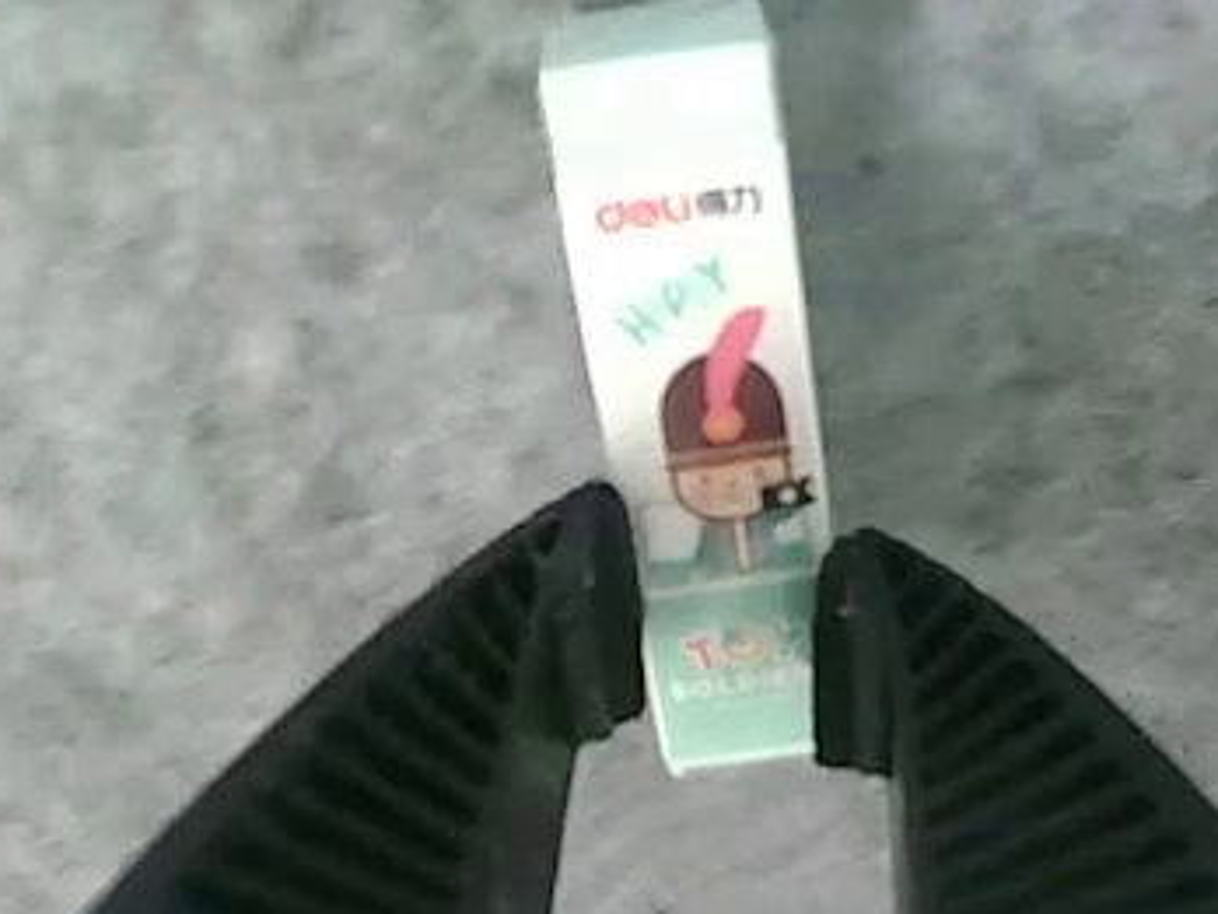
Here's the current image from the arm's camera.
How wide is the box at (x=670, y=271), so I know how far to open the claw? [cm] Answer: Maybe 1.6 cm.
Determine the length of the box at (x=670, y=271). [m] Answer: Best guess, 0.060 m.
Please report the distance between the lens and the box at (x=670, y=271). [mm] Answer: Depth: 110 mm.
